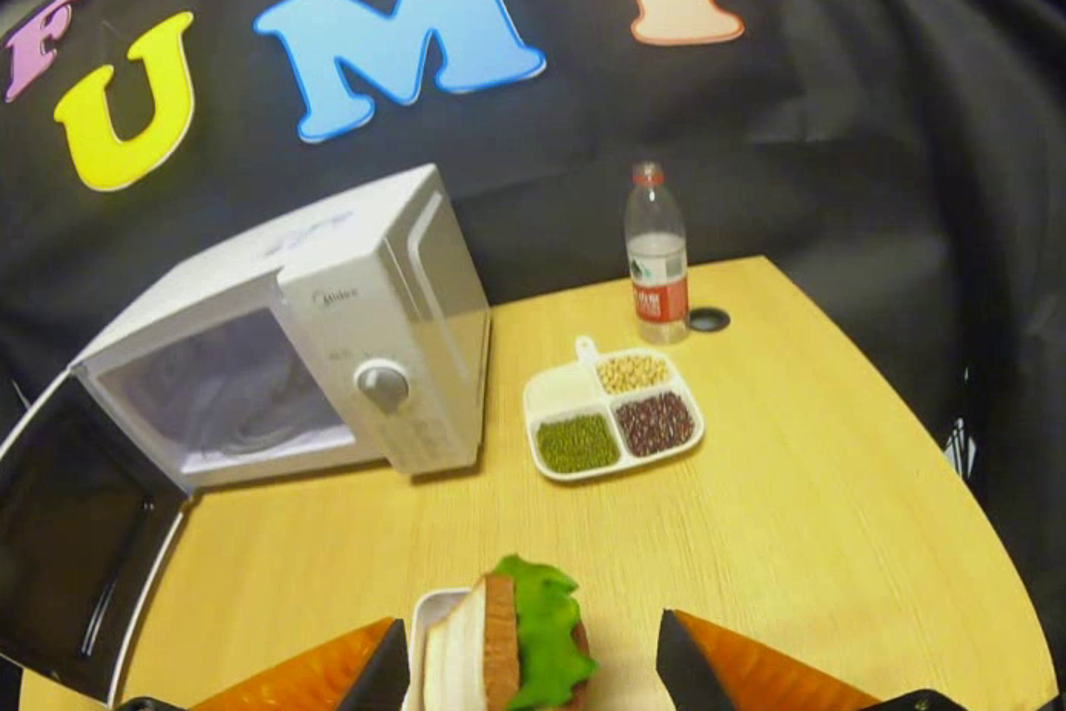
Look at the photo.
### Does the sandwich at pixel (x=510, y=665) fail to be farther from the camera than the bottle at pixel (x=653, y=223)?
yes

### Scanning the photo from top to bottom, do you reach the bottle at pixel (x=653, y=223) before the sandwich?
yes

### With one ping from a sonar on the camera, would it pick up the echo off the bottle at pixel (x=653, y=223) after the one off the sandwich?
yes

